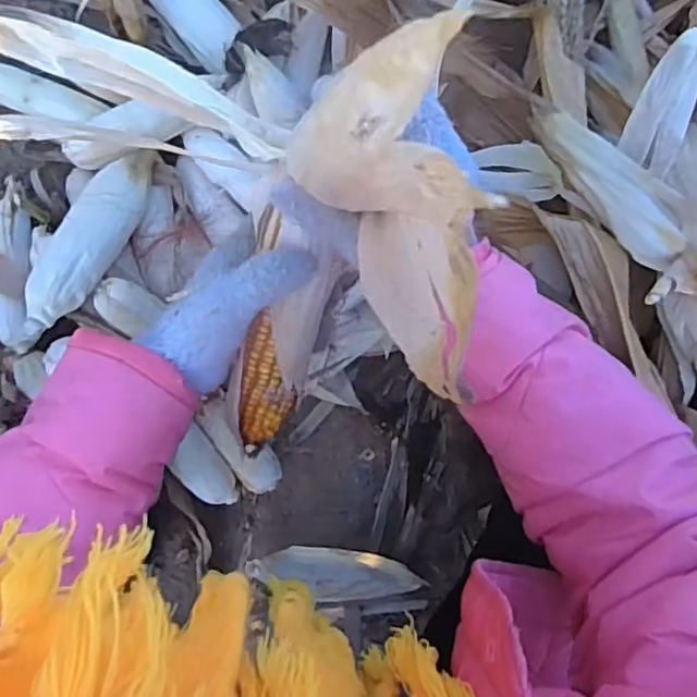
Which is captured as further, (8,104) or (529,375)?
(8,104)

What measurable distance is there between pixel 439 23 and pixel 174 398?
9.76 inches

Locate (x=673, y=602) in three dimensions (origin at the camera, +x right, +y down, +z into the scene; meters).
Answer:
(0.156, 0.122, 0.309)

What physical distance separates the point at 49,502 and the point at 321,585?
543mm

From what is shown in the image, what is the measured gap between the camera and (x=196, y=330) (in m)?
0.364

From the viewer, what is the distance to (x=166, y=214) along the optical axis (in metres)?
0.780

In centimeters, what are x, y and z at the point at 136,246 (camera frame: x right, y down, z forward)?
(-25.4, -12.2, 77.1)

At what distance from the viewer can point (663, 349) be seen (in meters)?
0.647

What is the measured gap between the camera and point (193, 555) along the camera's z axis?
82.3cm

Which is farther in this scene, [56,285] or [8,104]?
[8,104]

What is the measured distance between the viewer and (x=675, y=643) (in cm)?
29.0

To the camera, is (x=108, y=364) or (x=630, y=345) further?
(x=630, y=345)

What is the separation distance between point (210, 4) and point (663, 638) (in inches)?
34.10

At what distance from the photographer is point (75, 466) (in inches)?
13.51

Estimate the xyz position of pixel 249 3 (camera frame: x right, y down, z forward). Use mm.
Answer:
(-131, -459, 855)

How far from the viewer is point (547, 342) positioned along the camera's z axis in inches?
14.08

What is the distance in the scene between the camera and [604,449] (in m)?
0.353

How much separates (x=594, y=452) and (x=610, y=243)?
0.315 m

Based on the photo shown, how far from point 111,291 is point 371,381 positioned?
0.343 metres

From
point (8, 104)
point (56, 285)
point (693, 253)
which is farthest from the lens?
point (8, 104)

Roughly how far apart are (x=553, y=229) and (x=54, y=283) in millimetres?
516

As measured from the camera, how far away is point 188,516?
0.815 metres

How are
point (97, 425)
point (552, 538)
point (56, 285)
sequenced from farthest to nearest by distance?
point (56, 285)
point (552, 538)
point (97, 425)
